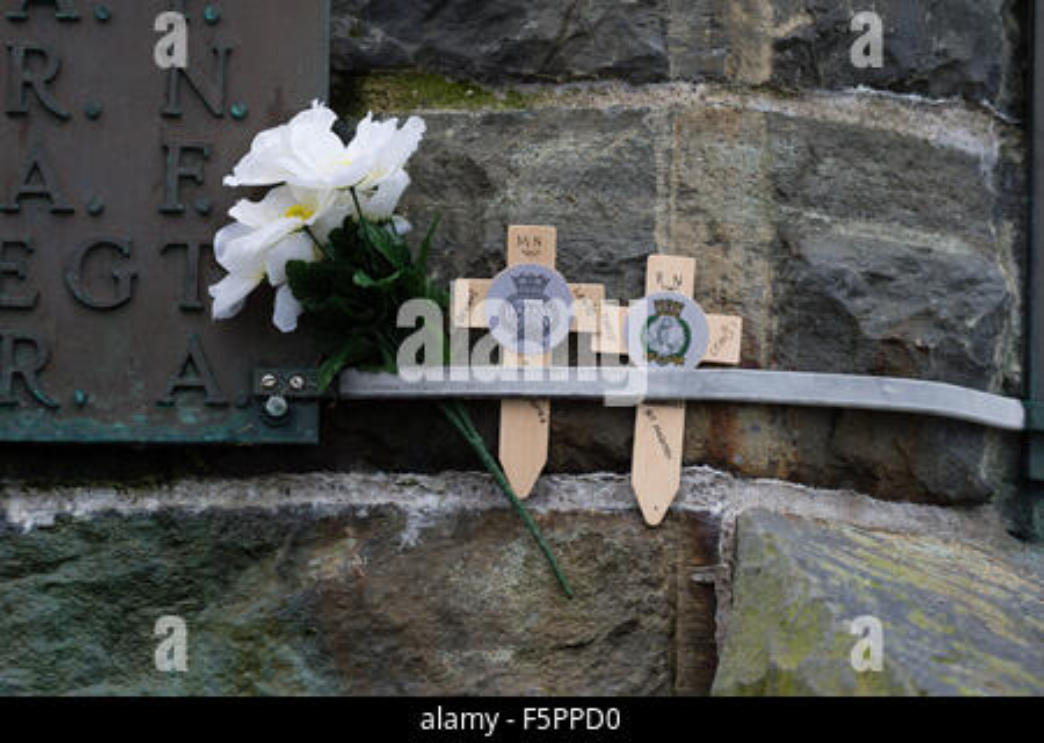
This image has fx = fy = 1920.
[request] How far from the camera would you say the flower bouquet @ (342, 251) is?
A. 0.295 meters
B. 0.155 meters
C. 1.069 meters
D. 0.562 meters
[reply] C
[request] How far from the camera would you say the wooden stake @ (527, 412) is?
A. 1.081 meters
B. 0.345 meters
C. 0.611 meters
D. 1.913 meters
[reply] A
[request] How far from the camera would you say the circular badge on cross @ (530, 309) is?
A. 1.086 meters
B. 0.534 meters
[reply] A
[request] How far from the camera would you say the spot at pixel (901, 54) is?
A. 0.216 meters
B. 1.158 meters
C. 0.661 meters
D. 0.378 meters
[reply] B
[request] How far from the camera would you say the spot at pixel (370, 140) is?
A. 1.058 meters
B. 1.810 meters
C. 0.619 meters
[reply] A
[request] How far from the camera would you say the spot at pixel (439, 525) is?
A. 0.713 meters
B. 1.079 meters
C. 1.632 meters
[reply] B
